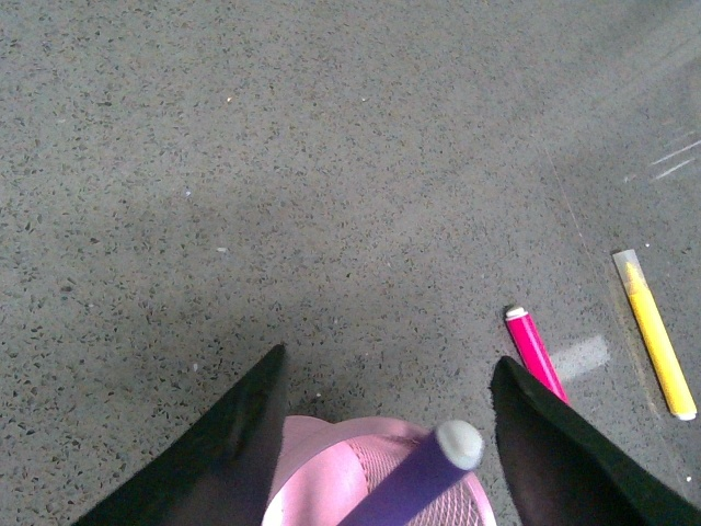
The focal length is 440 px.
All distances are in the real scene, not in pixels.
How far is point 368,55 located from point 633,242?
26.1 cm

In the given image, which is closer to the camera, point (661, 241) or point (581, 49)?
point (661, 241)

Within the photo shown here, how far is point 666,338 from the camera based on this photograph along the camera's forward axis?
316 mm

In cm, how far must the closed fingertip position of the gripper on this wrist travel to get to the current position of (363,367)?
14.0

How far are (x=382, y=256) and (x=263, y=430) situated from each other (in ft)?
0.624

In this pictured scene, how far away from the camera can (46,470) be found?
6.89 inches

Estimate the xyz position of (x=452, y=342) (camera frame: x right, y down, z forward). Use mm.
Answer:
(62, 44, 264)

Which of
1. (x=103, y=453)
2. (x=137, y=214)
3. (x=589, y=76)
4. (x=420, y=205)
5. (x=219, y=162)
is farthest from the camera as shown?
(x=589, y=76)

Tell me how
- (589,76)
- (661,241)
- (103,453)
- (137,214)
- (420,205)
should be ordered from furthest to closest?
(589,76) > (661,241) > (420,205) > (137,214) > (103,453)

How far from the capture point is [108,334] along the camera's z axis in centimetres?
19.9

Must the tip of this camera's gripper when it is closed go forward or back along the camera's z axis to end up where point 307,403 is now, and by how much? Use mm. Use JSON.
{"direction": "forward", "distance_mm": 120}

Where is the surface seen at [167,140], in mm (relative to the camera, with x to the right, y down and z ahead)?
(-101, -71, 239)

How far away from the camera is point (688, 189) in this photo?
41.3 centimetres

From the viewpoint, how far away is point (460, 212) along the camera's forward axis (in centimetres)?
29.9

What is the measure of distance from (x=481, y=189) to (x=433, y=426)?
16.9cm

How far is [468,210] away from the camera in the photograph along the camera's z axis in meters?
0.302

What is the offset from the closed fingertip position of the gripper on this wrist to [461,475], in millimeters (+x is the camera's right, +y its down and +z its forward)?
(19, 29, 5)

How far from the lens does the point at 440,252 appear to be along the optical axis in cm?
28.2

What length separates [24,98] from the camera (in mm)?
219

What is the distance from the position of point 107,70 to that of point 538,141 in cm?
31.0

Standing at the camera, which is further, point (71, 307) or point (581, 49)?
point (581, 49)

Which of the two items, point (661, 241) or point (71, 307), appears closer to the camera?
point (71, 307)

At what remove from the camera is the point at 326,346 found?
0.234 m

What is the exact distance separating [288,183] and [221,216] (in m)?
0.045

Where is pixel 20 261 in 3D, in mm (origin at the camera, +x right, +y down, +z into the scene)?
(-149, -4, 195)

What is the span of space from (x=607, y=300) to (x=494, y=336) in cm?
11.4

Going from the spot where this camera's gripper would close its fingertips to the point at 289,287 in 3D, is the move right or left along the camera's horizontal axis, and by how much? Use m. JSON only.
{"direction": "left", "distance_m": 0.042}
